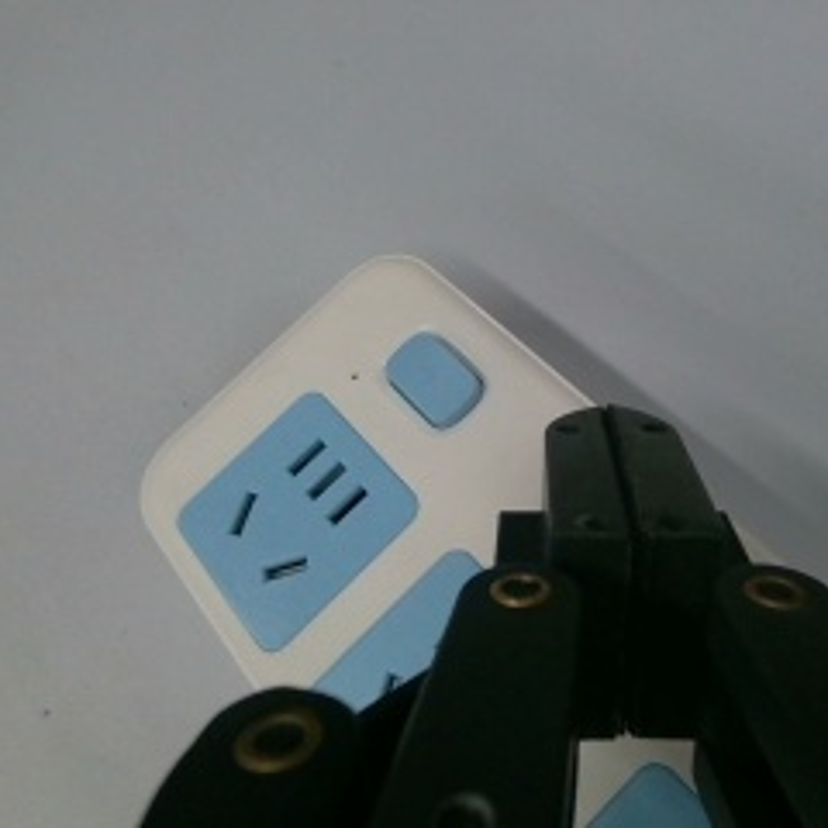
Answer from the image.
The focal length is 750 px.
Relative to the camera, the power strip sits at a depth of 5in.
From the lens, the small blue button near [432, 377] is about 5in away.
